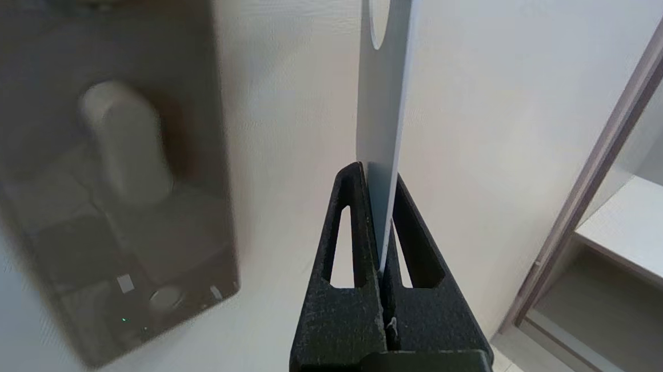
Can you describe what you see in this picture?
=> My black gripper is holding a thin, pale grey flat piece with a rounded cutout, in front of a white door-like panel with a dark glossy plate and knob on the left and pale shelving on the right.
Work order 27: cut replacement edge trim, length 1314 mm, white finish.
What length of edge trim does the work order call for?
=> The work order calls for a length of 1314 mm.
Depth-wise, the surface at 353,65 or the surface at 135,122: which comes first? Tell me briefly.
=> That would be the surface at 135,122.
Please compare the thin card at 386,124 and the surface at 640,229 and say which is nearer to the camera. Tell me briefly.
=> Closer: the thin card at 386,124
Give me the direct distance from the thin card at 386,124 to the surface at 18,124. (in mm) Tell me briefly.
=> Straight line: 125 mm.
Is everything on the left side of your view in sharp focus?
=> No, the left side is blurry
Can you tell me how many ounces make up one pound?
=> There are 16 ounces in one pound.
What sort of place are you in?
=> Indoors, by a white door-like panel
